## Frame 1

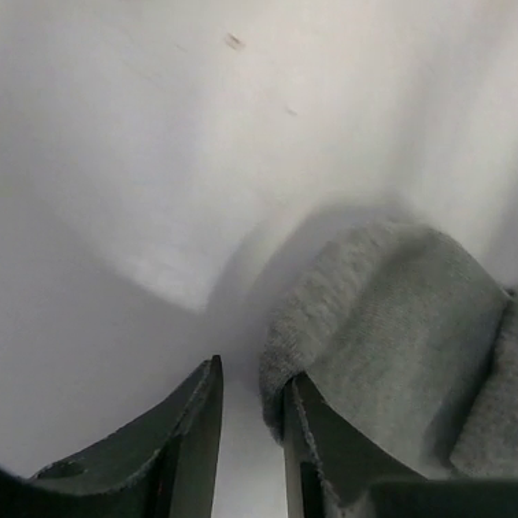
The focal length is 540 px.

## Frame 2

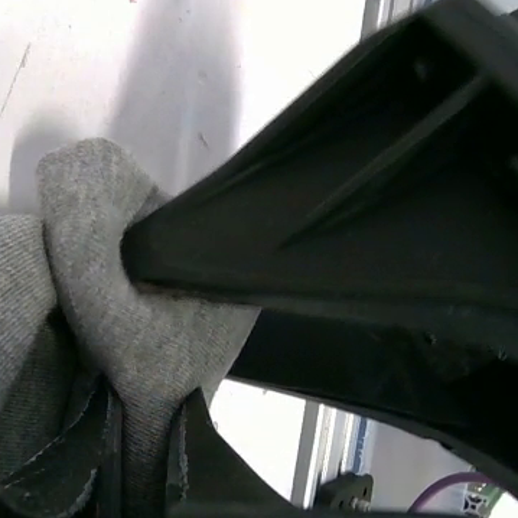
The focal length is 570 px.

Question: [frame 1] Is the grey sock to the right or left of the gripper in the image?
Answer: Right.

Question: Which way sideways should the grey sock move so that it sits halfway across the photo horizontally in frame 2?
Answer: Right.

